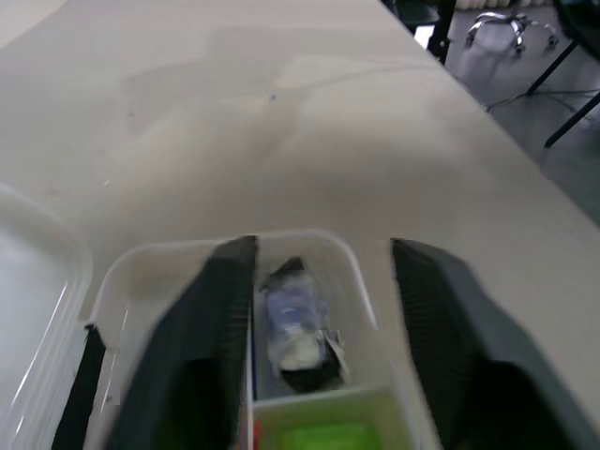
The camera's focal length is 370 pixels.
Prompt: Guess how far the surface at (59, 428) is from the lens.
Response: ~10 cm.

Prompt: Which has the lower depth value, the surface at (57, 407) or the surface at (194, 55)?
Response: The surface at (57, 407).

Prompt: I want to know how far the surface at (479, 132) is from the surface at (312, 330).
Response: ~17 cm.

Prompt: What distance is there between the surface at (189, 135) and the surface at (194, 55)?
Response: ~13 cm.

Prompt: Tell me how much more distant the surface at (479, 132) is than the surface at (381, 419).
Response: ~11 cm.

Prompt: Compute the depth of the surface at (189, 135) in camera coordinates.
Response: ~22 cm.

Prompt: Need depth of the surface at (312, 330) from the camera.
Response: ~12 cm.

